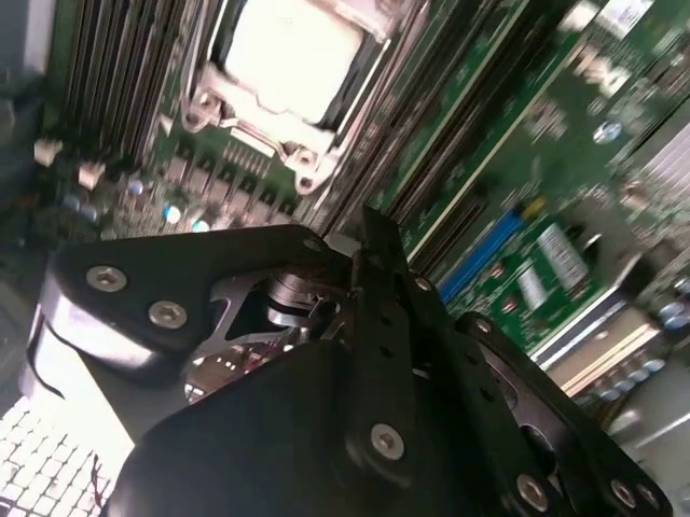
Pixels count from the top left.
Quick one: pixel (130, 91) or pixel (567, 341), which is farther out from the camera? pixel (130, 91)
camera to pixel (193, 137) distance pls It's roughly 7.4 inches from the lens.
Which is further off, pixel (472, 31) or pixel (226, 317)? The farther one is pixel (472, 31).
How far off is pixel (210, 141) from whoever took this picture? I'd say 7.4 inches.
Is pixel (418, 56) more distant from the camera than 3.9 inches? Yes
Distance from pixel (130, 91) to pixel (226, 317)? About 5.3 inches, straight-line.
